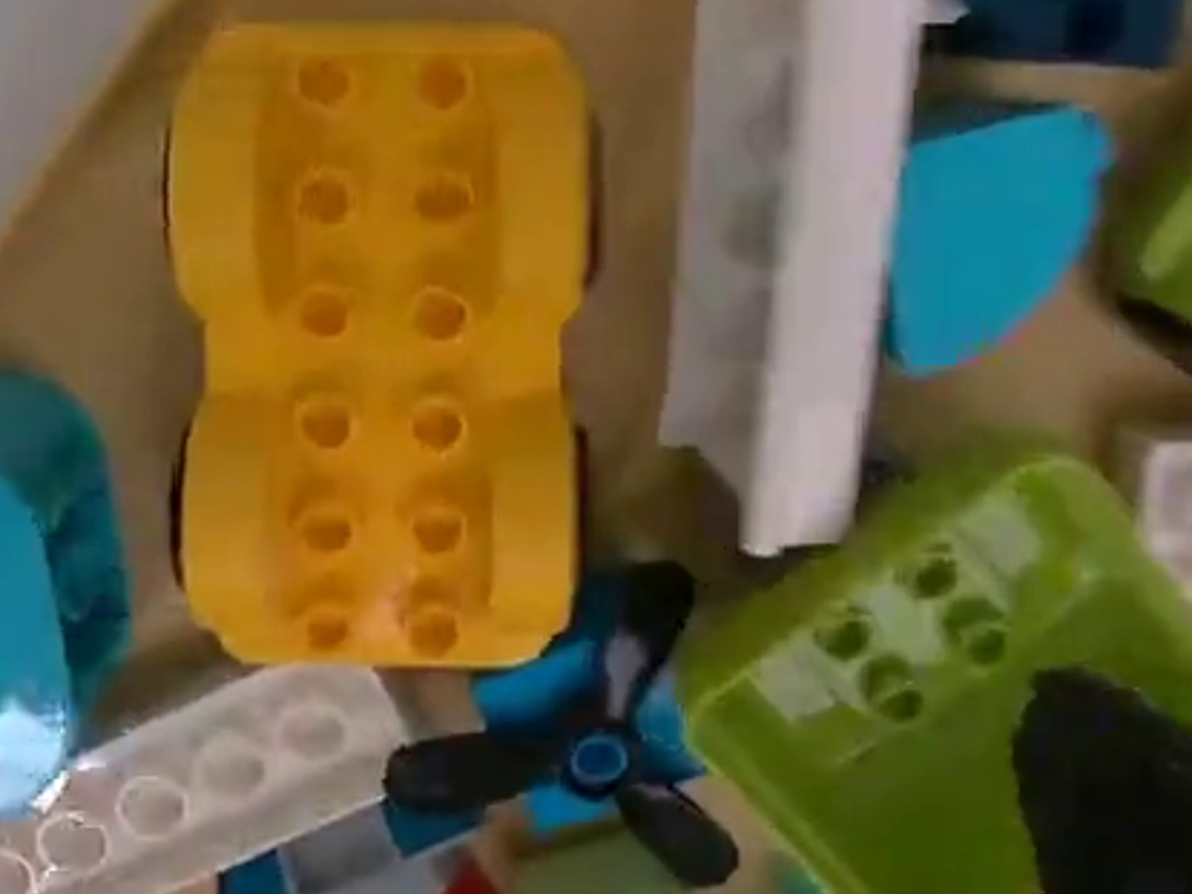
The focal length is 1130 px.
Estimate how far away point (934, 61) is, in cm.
17.2
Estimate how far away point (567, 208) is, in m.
0.155
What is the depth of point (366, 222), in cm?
15.9
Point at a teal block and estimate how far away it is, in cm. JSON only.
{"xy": [7, 579], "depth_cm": 16.4}
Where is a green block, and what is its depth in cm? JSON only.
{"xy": [940, 679], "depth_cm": 18.1}
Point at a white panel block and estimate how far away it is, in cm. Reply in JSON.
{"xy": [797, 148], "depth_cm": 14.1}
